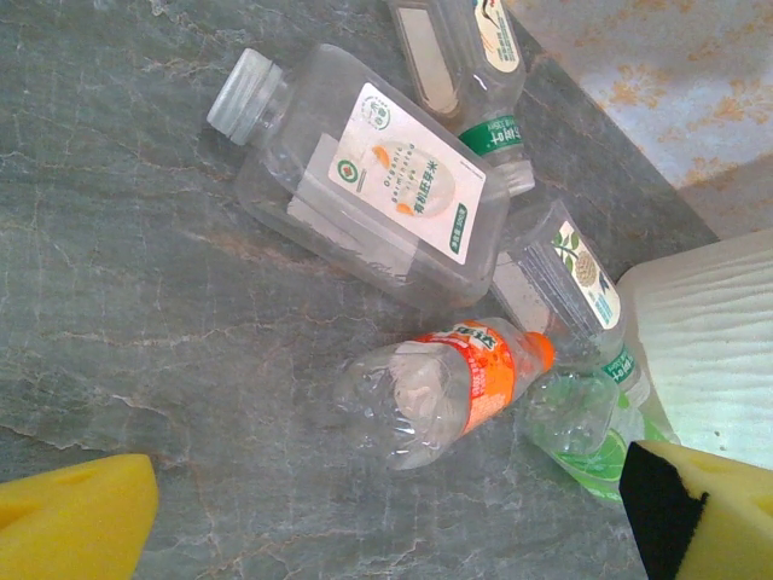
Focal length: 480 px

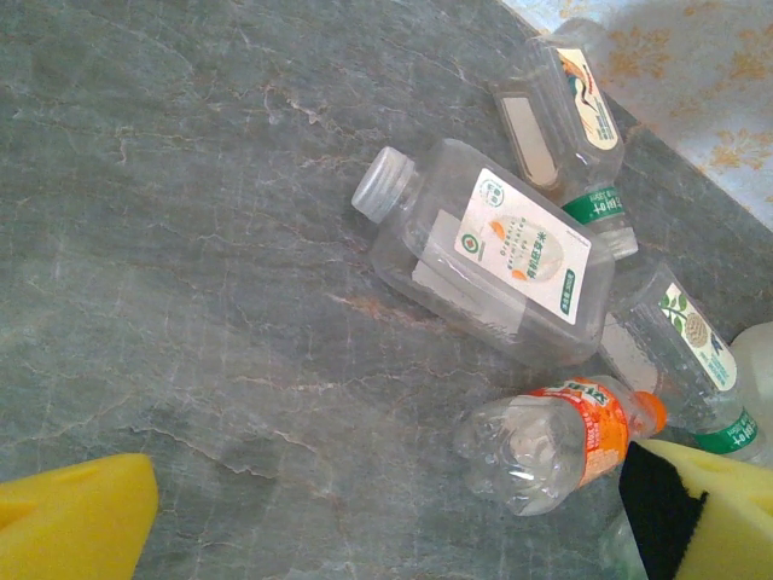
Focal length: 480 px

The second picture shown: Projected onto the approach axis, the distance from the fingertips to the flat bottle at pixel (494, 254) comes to 175 millimetres.
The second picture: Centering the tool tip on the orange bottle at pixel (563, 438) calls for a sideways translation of 87 millimetres right.
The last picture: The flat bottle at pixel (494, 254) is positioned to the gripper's right.
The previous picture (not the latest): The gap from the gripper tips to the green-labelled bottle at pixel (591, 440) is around 238 millimetres.
